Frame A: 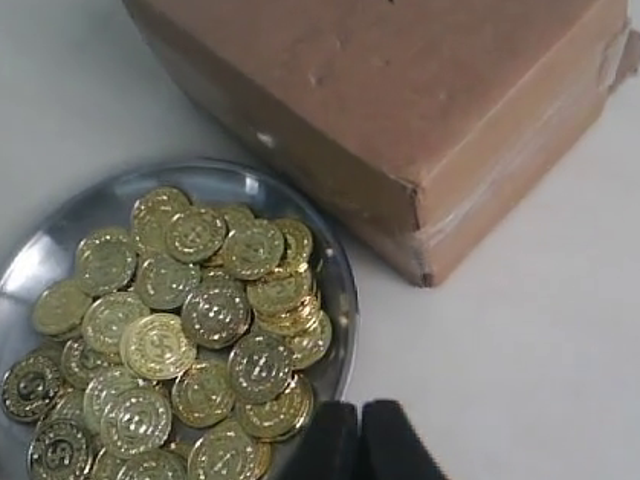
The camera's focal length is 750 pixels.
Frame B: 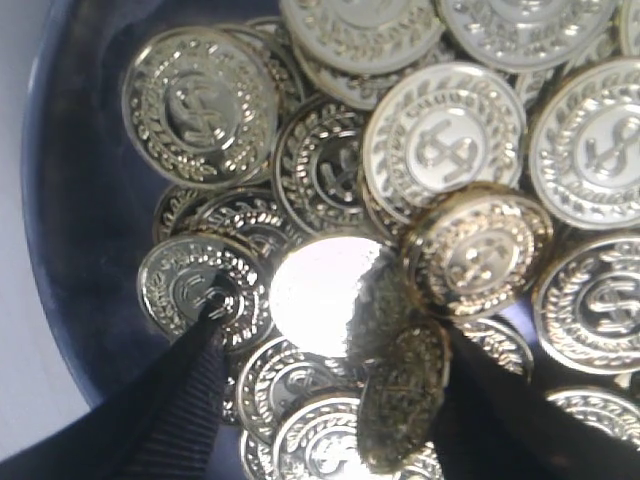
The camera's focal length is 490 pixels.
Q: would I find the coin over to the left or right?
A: Left
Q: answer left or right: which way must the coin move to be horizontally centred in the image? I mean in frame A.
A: Right
